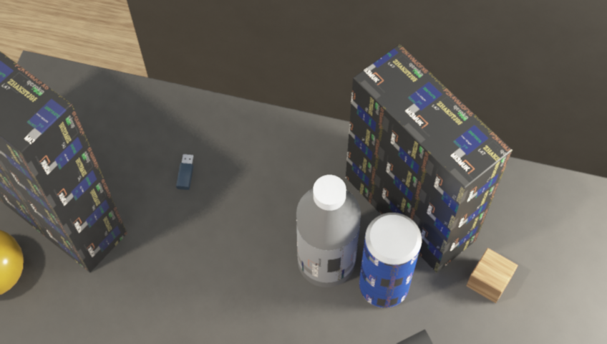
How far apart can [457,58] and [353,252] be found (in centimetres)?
55.3

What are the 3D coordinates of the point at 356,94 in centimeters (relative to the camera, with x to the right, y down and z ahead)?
(5.1, -7.3, 91.4)

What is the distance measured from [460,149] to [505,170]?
0.244m

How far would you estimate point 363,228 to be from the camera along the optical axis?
1.056 meters

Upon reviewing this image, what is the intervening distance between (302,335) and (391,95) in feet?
0.916

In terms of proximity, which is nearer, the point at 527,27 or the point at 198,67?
the point at 527,27

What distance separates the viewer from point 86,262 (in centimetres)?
101.2

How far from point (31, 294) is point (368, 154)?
0.390 meters

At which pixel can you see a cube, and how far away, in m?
(491,275), 0.993 m

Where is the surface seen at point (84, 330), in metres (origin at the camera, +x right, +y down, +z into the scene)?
(-0.230, 0.166, 1.005)

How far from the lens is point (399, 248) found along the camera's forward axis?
0.901 m

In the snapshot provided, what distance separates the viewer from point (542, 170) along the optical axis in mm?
1087

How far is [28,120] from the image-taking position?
800 millimetres

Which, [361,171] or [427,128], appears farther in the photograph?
[361,171]

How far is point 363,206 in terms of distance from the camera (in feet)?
3.506

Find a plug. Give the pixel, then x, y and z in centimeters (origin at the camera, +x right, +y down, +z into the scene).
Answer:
(185, 173), at (-13.3, 0.1, 107.8)

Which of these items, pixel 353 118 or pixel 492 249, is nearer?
pixel 353 118

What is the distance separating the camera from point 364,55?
1.490m

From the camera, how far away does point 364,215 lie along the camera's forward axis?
41.86 inches
